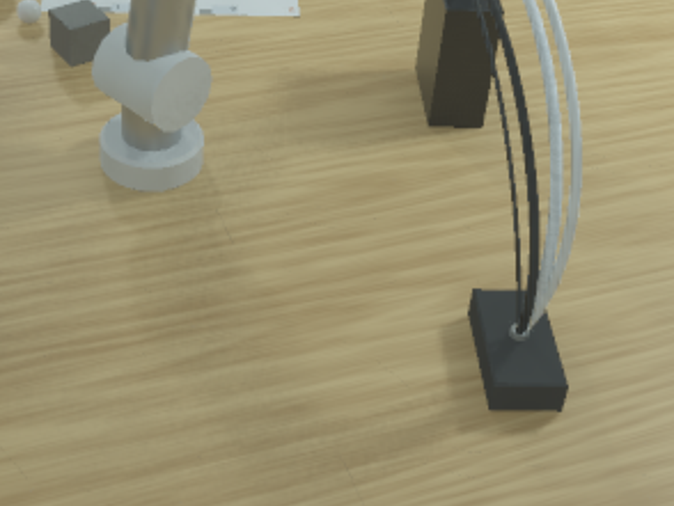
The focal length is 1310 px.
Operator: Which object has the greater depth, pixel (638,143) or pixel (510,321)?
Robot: Pixel (638,143)
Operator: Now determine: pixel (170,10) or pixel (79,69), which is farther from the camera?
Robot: Pixel (79,69)
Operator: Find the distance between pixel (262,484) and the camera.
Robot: ~99.0 centimeters
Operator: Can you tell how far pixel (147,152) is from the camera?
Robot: ~122.7 centimeters
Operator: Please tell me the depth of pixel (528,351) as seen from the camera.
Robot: ~107.5 centimeters
